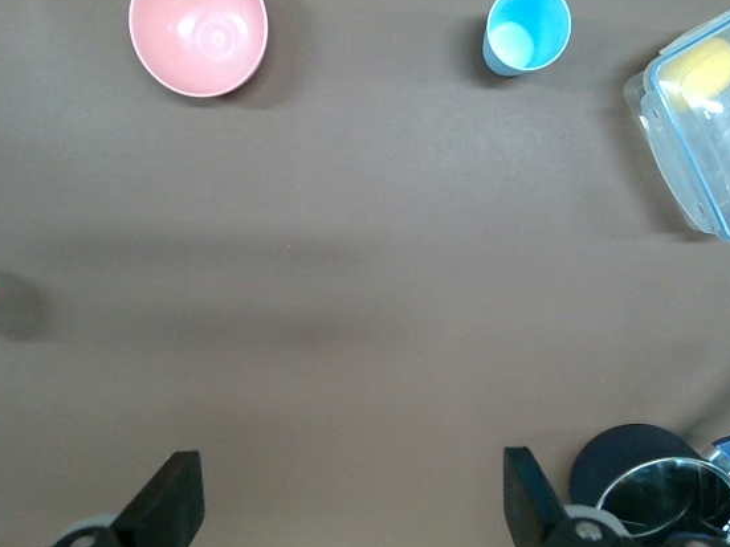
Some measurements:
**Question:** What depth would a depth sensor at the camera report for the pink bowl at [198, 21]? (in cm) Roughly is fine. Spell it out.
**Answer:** Fifty-three centimetres.

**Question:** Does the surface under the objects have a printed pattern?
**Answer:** No, it is a plain grey-brown with only soft shadows and tiny specks.

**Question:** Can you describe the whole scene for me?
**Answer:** A camera looks down on a plain grey-brown surface with a pink bowl, a blue cup and a clear container with something yellow inside, all near the top or right side. Two dark gripper fingers show at the bottom edge, and a dark round object with a clear, rimmed part sits in the lower right corner. The middle of the surface is empty apart from soft shadows.

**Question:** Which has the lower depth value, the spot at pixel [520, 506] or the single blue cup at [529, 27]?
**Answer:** The spot at pixel [520, 506].

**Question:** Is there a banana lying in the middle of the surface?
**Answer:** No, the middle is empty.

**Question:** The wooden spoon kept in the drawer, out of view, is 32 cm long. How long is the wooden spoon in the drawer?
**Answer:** 32 cm

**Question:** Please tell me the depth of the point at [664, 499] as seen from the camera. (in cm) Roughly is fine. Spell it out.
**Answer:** Sixty centimetres.

